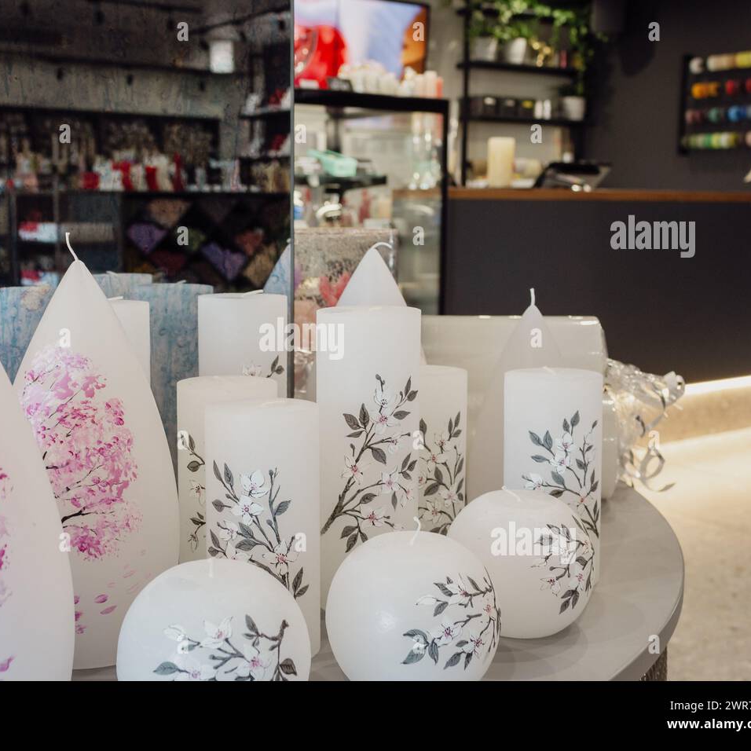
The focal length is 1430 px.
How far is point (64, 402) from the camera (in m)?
0.746
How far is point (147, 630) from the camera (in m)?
0.667
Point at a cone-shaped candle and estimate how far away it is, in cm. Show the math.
Position in the image: (100, 457)
Edge pixels: (73, 264), (113, 662)
Size in pixels = √((113 - 73)² + (662 - 264)²) = 400 px
Real size ≈ 21.0 cm
Depth = focal length × real size / size in pixels = 1430 × 21.0 / 400 = 75.1 cm
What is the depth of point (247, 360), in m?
0.887
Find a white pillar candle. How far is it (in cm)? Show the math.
Position in the image: (365, 426)
Edge pixels: (324, 604), (373, 308)
Size in pixels = √((373 - 324)² + (604 - 308)²) = 300 px
Real size ≈ 17.1 cm
Depth = focal length × real size / size in pixels = 1430 × 17.1 / 300 = 81.5 cm
